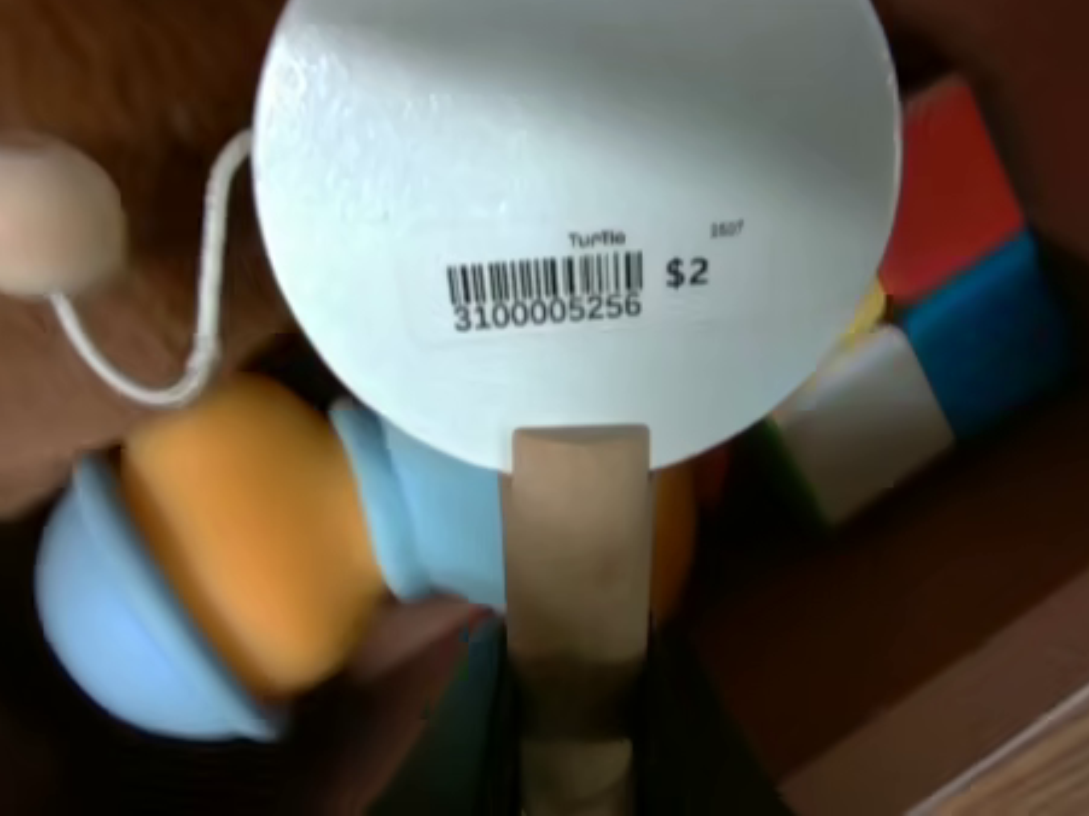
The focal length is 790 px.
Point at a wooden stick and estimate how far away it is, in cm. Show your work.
Pixel: (566, 602)
Opposite edges: (508, 621), (648, 621)
Size in the image = 648 - 508 = 140 px
Actual size ≈ 1.4 cm
Distance from the camera = focal length · actual size / size in the image = 790 · 1.4 / 140 = 7.9 cm
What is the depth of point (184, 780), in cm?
16.4
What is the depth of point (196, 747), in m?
0.163
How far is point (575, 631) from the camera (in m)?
0.079
